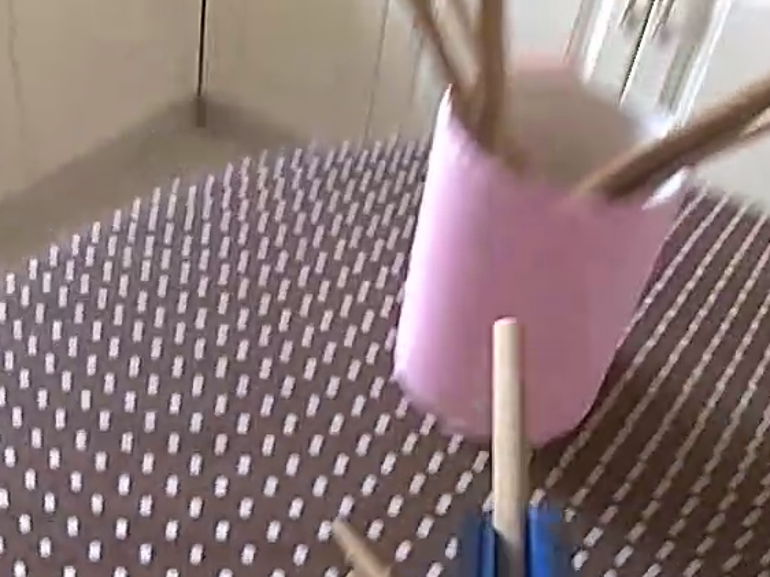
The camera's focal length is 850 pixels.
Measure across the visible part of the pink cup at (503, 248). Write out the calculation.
Physical span ≈ 7.6 cm
Edge pixels: (416, 231), (649, 277)
Span in the image = √((649 − 416)² + (277 − 231)²) = 237 px
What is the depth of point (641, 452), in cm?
32.6
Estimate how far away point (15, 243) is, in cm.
128.8
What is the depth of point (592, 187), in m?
0.24
